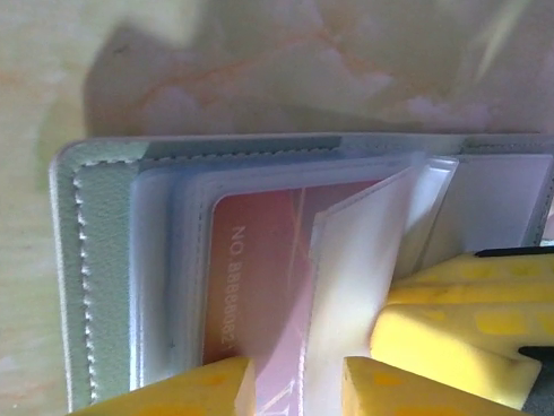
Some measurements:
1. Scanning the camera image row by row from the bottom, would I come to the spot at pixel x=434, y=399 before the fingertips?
Yes.
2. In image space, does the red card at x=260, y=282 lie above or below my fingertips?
In the picture, the red card at x=260, y=282 is above the fingertips.
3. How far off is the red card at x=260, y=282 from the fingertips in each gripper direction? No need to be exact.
1 centimetre to the left, then 2 centimetres up, then 0 centimetres forward.
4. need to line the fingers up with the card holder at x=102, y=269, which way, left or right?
Left.
